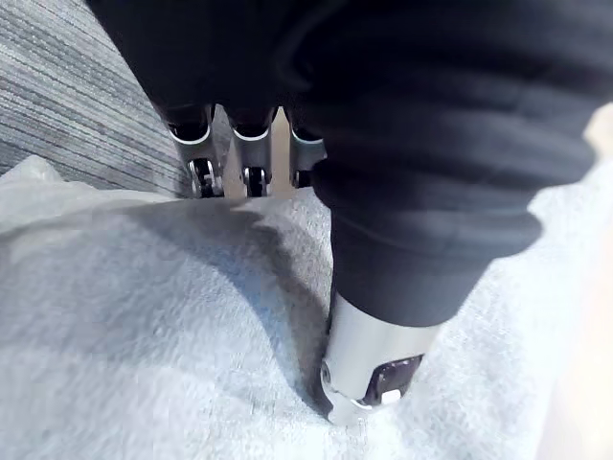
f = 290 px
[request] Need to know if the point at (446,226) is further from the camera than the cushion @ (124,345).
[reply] no
